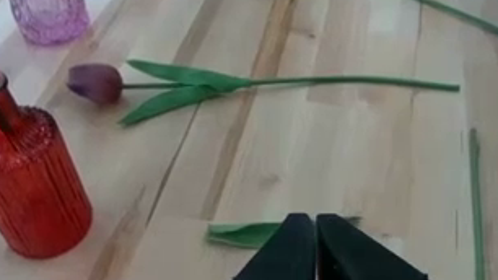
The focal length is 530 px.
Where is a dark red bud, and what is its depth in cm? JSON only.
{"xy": [93, 82], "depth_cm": 43.5}
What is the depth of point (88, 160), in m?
0.407
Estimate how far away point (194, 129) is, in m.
0.430
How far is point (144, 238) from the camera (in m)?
0.358
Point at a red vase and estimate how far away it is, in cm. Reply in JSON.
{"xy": [13, 163], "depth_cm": 29.3}
